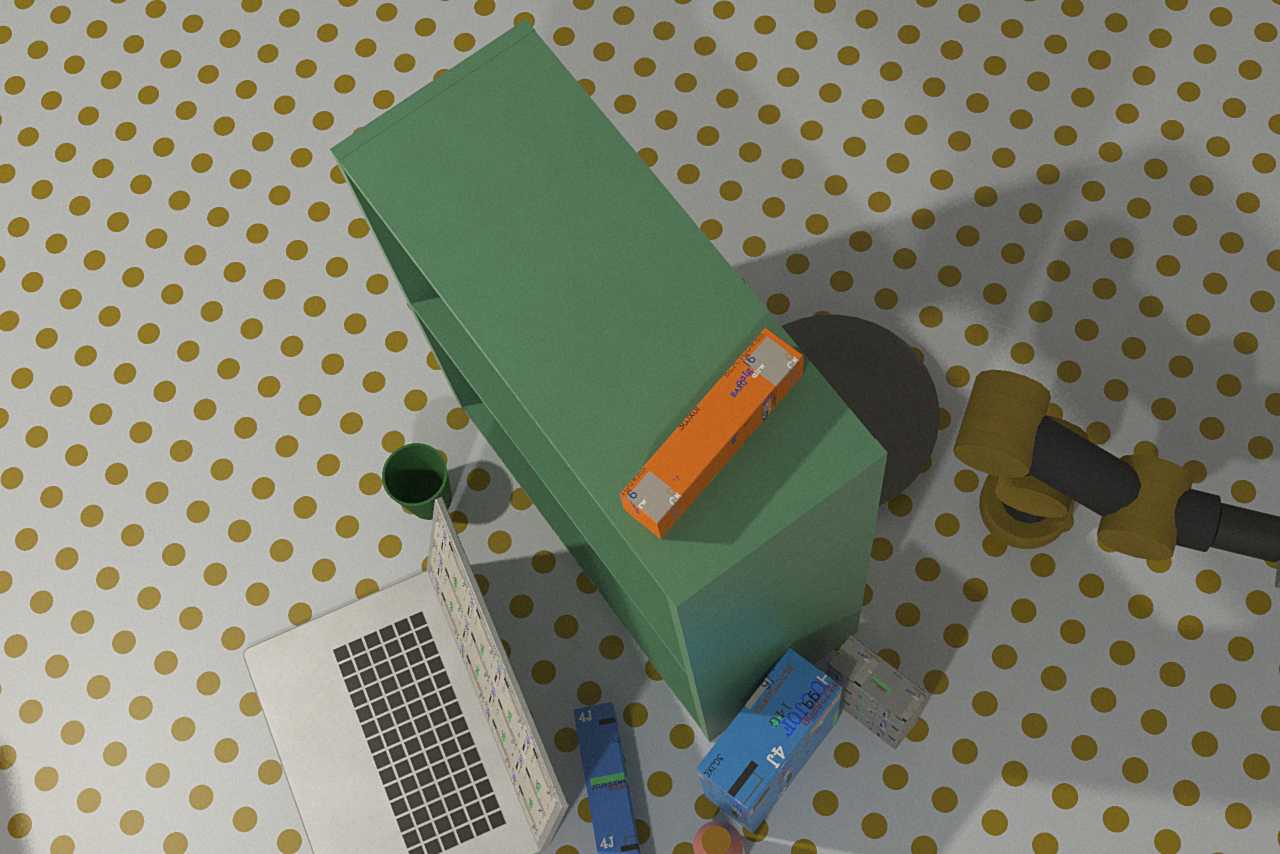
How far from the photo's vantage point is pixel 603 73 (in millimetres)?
2287

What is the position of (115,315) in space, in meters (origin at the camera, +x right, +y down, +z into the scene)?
(-0.655, -0.139, 2.226)

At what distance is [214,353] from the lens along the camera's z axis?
7.212ft

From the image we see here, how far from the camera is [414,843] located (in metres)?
1.968

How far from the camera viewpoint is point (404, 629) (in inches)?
80.69

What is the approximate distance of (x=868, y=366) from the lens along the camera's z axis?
6.954 feet

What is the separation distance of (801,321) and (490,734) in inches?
23.87

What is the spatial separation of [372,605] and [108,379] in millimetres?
456

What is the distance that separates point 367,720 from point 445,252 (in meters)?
0.715

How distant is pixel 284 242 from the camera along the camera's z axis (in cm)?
224.2

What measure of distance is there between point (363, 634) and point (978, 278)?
0.845 meters

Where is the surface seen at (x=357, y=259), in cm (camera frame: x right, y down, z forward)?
(-35.3, -20.9, 222.6)

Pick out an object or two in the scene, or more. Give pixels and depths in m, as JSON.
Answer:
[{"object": "laptop", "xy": [408, 721], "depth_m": 2.015}]

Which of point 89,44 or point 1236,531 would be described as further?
point 89,44

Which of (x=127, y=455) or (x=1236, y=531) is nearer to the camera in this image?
(x=1236, y=531)

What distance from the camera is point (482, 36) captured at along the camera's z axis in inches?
91.30

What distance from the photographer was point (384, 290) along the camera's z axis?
2209mm

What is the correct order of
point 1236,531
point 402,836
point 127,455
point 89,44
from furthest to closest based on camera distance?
1. point 89,44
2. point 127,455
3. point 402,836
4. point 1236,531
